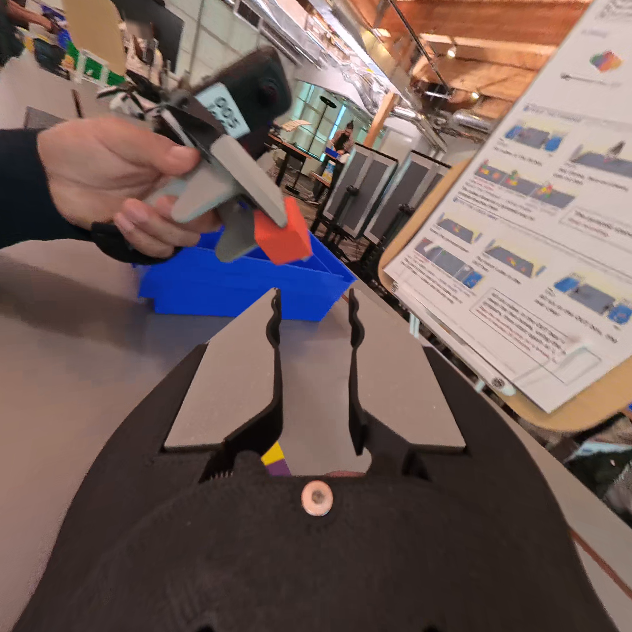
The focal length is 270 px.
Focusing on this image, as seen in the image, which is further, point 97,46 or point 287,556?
point 97,46

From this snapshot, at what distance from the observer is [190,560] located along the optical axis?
4.2 cm

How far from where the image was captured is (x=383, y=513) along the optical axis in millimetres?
48

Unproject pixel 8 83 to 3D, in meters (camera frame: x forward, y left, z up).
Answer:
(0.724, 0.839, 0.636)

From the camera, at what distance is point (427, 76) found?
495.5cm

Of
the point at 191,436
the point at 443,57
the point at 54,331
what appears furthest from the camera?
the point at 443,57

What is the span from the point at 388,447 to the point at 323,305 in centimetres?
38.3

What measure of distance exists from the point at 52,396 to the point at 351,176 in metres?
1.17

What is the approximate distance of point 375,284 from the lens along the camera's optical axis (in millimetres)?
3302

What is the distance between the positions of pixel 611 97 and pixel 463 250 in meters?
0.21

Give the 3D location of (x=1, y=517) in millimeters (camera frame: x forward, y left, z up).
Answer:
(146, 173, -111)

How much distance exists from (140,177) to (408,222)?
384mm

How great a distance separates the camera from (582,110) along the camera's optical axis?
311mm

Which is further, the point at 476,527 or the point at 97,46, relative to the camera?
the point at 97,46

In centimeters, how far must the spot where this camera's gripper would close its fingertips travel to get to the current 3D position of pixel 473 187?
36.6

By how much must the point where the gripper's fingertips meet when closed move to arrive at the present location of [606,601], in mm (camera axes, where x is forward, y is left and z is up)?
(137, -317, -326)

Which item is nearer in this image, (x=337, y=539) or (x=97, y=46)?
(x=337, y=539)

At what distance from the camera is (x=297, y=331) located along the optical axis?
42.3 cm

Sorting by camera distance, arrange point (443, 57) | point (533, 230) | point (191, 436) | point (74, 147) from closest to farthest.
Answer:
point (191, 436) → point (74, 147) → point (533, 230) → point (443, 57)

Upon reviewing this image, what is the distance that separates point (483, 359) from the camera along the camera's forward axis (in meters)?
0.33

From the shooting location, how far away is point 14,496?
15.3 cm

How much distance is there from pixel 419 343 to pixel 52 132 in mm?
273

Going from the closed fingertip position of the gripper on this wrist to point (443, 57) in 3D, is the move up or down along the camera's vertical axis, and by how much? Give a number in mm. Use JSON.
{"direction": "up", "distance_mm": 4448}

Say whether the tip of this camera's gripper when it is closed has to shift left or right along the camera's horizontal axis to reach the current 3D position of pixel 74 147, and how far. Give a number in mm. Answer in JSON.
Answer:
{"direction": "left", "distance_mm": 166}

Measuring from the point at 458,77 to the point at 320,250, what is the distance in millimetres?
6281

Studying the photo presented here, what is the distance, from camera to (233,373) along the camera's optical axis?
81 mm

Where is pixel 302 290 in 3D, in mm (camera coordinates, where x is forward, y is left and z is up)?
(393, 20, 38)
